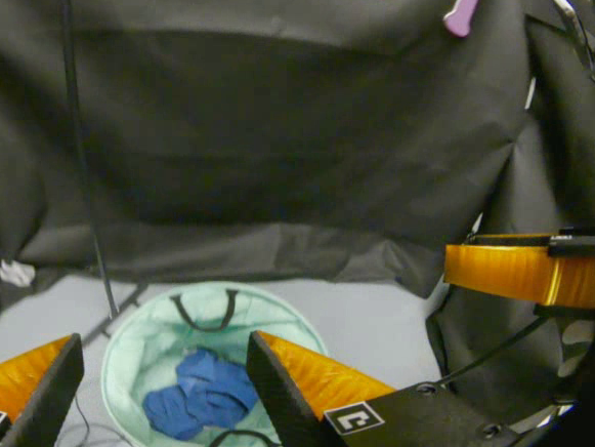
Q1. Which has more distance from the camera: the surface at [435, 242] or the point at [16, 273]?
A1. surface at [435, 242]

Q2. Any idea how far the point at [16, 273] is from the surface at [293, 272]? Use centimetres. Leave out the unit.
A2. 90.2

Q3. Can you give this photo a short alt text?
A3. A robot gripper with orange fingers hovers near a pale green basket holding blue cloth, in front of a black sheet.

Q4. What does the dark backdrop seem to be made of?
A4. It seems to be made of a thin, wrinkled black fabric or sheeting.

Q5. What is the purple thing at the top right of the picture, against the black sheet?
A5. Possibly a purple clip

